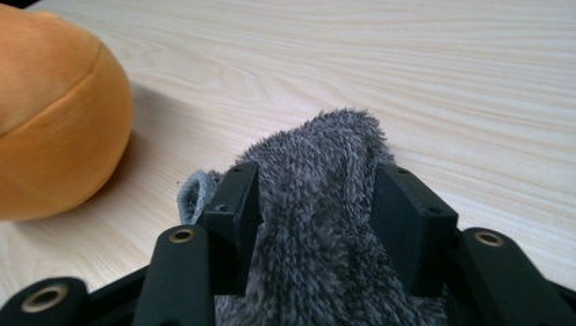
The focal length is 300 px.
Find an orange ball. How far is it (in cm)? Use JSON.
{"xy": [64, 86], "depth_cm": 14.5}
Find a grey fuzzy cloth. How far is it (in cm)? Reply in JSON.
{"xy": [322, 281], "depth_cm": 8.7}
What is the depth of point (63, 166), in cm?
15.2
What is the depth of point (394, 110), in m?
0.183
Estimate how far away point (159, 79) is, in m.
0.262
